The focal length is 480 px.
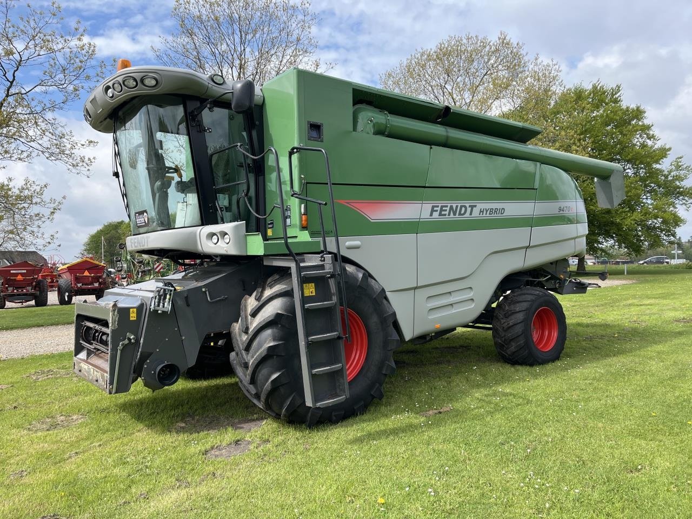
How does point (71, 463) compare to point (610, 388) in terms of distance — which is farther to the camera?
point (610, 388)

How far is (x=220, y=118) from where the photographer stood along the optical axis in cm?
470

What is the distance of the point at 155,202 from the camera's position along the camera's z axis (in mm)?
4773

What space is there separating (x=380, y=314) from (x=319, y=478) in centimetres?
172

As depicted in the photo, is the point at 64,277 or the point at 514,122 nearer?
the point at 514,122

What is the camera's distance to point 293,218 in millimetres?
4457

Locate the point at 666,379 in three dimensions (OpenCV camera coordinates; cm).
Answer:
(360, 134, 533)

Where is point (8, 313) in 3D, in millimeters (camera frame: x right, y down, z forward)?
(-10404, 1677, 14672)

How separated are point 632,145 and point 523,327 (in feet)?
91.9

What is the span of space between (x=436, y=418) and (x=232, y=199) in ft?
9.40

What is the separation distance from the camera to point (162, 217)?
4758mm

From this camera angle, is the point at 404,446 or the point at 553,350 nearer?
the point at 404,446

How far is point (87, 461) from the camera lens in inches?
139

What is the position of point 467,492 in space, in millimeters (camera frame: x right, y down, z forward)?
(755, 1448, 2957)

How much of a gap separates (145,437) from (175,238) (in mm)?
1776

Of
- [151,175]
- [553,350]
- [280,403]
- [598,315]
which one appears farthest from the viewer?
[598,315]

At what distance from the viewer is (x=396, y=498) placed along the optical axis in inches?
114

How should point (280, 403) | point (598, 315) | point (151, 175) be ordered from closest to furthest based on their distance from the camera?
point (280, 403) < point (151, 175) < point (598, 315)

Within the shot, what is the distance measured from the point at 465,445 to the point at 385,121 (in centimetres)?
337

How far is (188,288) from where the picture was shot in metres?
4.24

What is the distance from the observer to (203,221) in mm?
4582

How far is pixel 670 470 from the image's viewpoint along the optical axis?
10.4 ft

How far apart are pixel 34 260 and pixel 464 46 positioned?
94.8 ft
